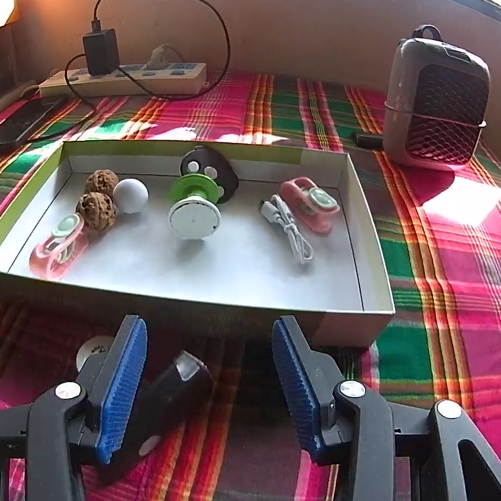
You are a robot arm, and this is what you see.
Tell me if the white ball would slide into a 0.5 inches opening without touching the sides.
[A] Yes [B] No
B
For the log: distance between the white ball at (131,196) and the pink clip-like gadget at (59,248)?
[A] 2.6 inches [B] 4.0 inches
A
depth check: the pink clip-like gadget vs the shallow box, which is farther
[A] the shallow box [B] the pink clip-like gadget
B
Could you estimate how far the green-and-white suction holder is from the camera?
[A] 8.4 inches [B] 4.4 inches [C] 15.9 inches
A
